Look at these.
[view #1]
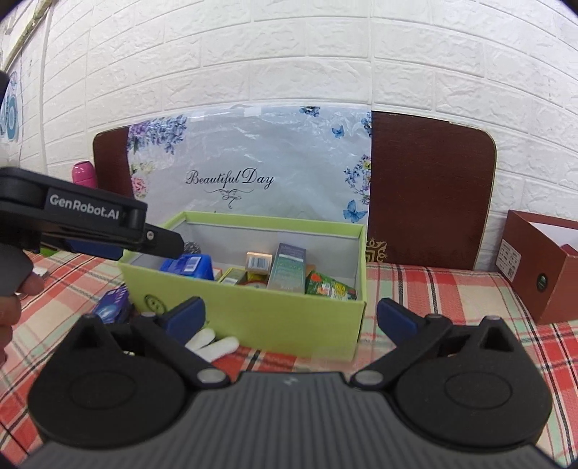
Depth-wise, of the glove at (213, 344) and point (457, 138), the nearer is the glove at (213, 344).
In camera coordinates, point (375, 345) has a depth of 27.0 cm.
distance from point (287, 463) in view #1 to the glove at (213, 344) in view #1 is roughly 25.2 cm
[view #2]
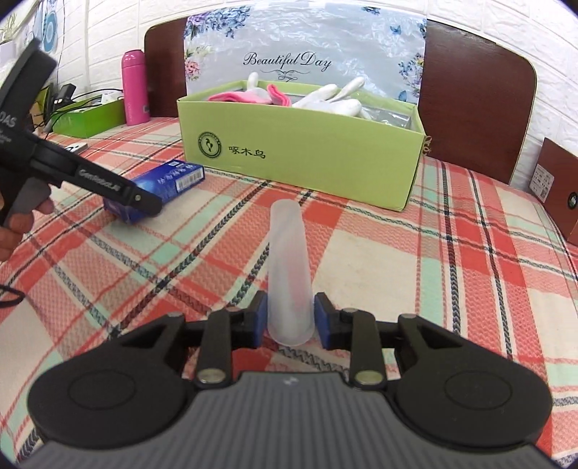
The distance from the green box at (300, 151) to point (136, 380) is 24.7 cm.
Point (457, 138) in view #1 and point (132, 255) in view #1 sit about 47.9 cm from each other.
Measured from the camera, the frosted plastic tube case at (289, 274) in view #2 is 14.3 cm away.
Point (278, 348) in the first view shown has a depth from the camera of 26.1 cm.
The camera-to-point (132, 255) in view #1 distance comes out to 29.1 cm.
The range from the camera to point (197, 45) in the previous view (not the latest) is 38.5 cm.
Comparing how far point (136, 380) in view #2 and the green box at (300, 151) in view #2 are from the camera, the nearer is point (136, 380) in view #2.
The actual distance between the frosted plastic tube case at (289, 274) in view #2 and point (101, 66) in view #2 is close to 95.5 cm.
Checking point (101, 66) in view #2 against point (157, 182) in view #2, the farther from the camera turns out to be point (101, 66) in view #2.
